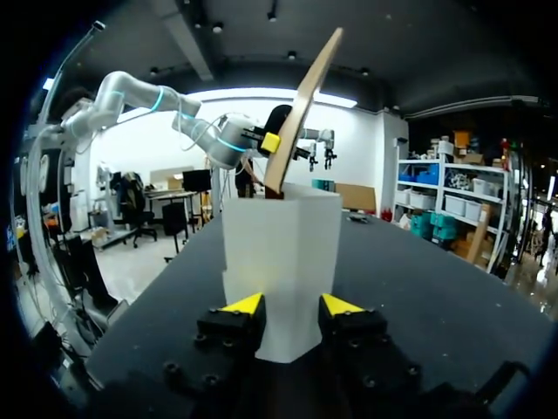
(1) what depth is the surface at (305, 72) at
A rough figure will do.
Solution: 255 cm
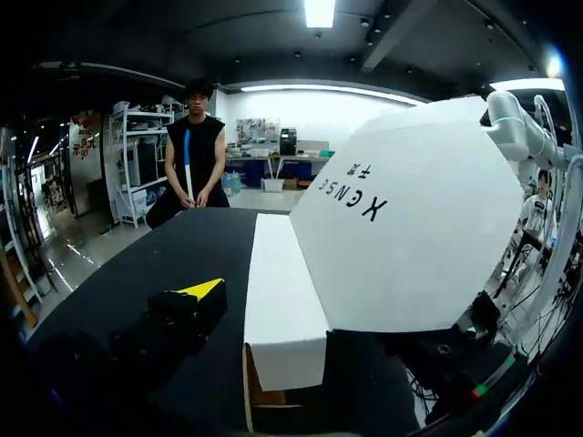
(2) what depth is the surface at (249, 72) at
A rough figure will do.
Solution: 371 cm
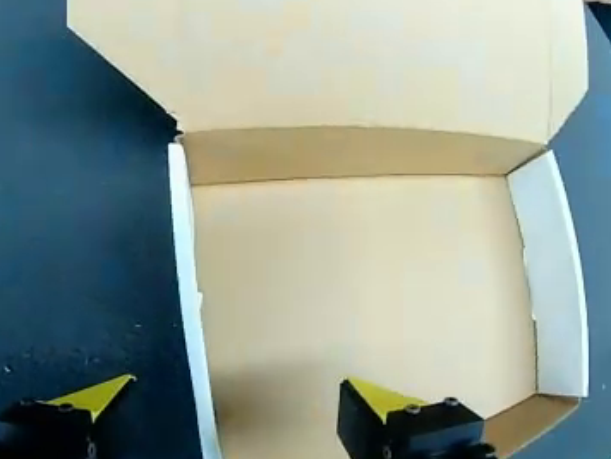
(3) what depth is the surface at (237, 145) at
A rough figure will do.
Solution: 12 cm
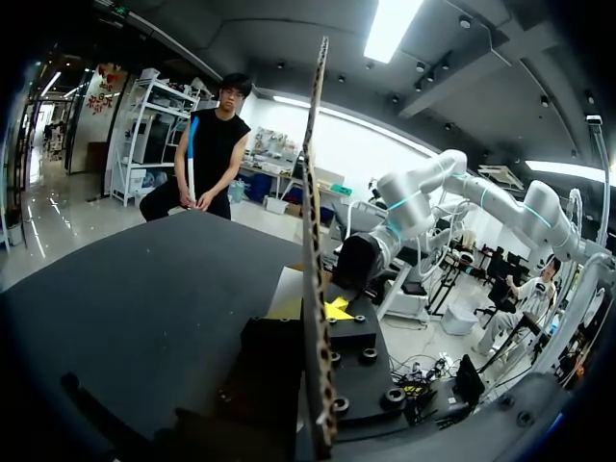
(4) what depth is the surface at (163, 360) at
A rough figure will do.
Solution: 16 cm
